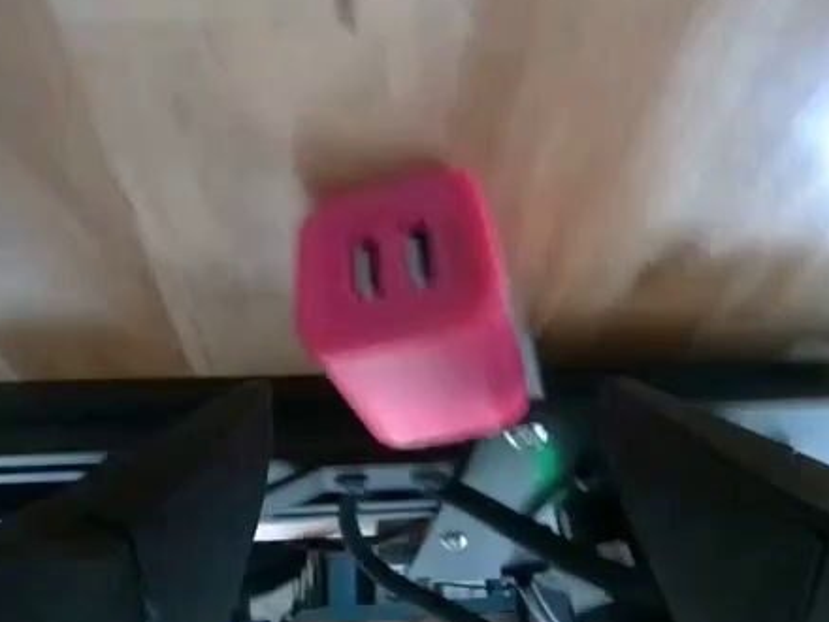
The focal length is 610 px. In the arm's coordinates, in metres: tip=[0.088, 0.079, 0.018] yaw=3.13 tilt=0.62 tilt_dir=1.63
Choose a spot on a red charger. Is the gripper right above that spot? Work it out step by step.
Red charger: at (407, 306)
Going straight down, the gripper lands at: (449, 396)
Gap right in the image ≈ -0.007 m
Gap up in the image ≈ 0.018 m
Image right, in the arm's axes = (cos(yaw), sin(yaw)) = (cos(3.13), sin(3.13)) = (-1.000, 0.012)
Image up, in the arm's axes = (-sin(yaw), cos(yaw)) = (-0.012, -1.000)
Move = gap right × image right + gap up × image up = -0.007 × (-1.000, 0.012) + 0.018 × (-0.012, -1.000) = (0.007, -0.018) m
New position = tip + move = (0.088, 0.079) + (0.007, -0.018) = (0.095, 0.061) m
Distance to move = √(0.007² + (-0.018)²) = 0.019 m
Lined up (within 0.02 m)? 0.019 < 0.02, so yes
